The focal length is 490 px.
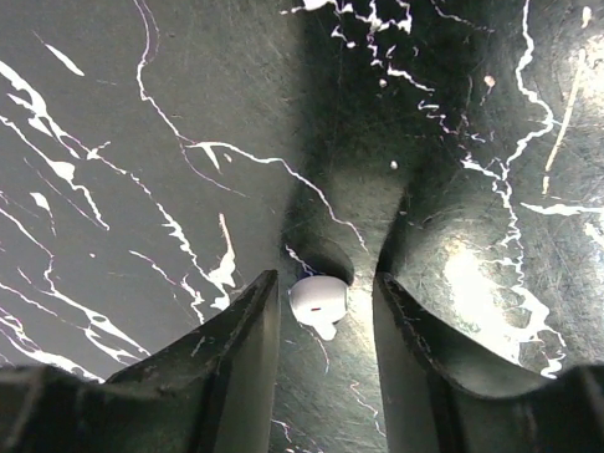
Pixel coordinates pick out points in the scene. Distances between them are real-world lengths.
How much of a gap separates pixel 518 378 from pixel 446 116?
0.060 m

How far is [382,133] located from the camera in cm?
11.4

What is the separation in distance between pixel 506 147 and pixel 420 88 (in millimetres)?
24

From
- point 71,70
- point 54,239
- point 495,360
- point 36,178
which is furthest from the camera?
point 54,239

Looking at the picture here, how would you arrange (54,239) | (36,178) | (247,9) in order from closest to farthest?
(247,9)
(36,178)
(54,239)

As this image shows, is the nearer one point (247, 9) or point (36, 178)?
point (247, 9)

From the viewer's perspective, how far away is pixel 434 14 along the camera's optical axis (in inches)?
3.66

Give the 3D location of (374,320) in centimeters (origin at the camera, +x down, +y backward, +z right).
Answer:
(2.7, -14.2, 2.1)

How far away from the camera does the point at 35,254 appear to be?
188mm

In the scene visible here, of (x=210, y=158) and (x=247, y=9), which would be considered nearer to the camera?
(x=247, y=9)

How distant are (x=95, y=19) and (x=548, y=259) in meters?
0.128

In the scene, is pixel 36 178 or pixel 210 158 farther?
pixel 36 178

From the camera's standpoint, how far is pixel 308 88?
111mm

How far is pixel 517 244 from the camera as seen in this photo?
0.126m

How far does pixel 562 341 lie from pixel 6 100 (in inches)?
7.00

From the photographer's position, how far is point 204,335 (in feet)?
0.324

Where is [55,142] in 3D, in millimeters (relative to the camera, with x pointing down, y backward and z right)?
(-24, -144, -71)

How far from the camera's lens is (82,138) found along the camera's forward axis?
0.141 m

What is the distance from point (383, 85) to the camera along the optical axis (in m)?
0.106

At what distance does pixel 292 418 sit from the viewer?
0.756 ft

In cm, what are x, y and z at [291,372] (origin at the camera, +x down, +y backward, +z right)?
(6.0, -20.1, -0.4)

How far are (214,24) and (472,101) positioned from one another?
2.31 inches

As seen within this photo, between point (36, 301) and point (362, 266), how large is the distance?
0.149 metres
